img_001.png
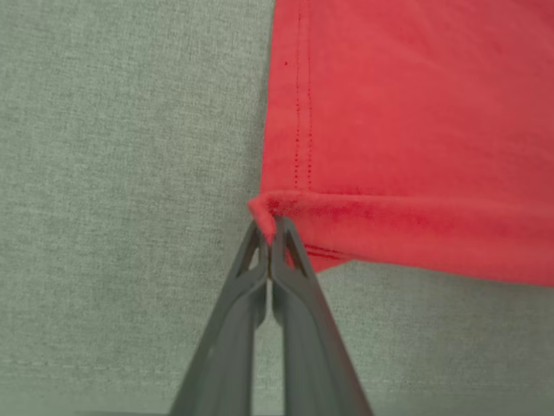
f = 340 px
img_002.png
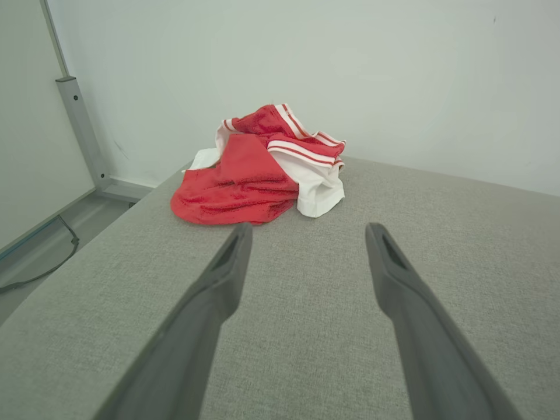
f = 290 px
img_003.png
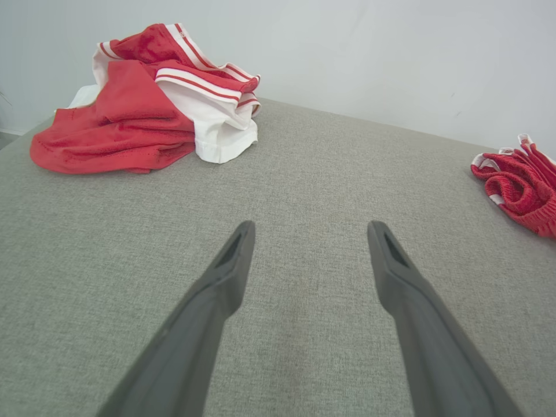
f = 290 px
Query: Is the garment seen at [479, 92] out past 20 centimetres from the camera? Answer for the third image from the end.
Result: Nope.
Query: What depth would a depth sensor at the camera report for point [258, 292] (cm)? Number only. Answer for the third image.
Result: 19.4
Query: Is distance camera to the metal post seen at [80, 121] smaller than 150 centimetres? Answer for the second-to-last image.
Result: Yep.
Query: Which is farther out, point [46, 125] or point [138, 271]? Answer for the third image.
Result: point [46, 125]
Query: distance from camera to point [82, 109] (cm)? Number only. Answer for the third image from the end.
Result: 13.4
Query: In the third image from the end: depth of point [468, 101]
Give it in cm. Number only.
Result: 15.8
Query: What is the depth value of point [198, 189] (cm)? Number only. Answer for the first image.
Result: 13.8
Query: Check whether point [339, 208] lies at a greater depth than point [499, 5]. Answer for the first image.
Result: Nope.
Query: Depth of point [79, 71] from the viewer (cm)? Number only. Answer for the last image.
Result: 61.7
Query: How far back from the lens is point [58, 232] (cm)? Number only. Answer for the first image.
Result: 12.9
